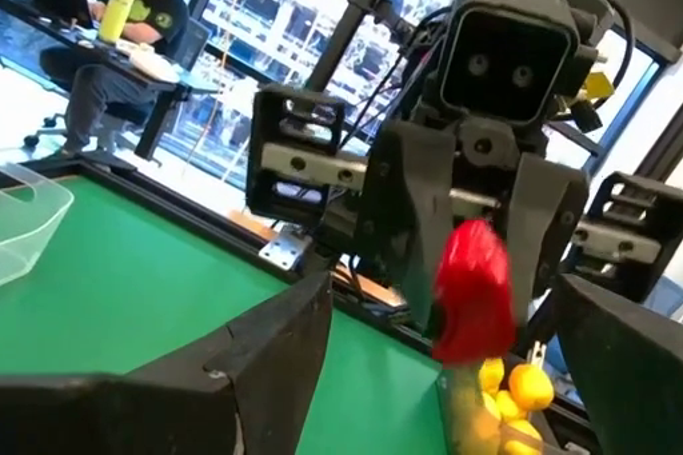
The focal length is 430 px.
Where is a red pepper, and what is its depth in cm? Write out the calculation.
Position in the image: (472, 275)
Endpoints: (474, 220), (474, 360)
Apparent size = 360 - 220 = 140 px
Real size ≈ 3.6 cm
Depth = focal length * real size / apparent size = 430 * 3.6 / 140 = 11.1 cm
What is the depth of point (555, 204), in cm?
15.5
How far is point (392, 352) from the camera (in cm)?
64.3
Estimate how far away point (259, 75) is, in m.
3.207
